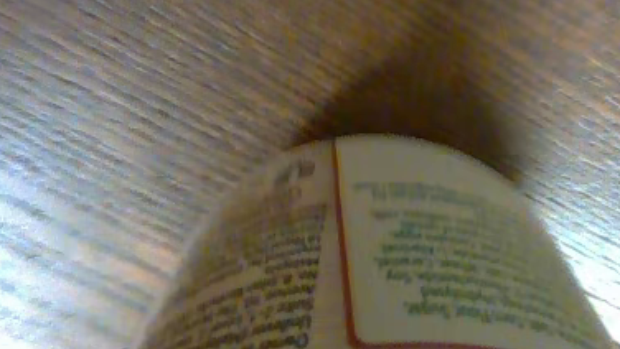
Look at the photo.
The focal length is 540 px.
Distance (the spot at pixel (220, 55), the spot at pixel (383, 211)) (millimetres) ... 41
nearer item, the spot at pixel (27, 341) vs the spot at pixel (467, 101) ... spot at pixel (467, 101)
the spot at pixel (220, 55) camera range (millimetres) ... 93
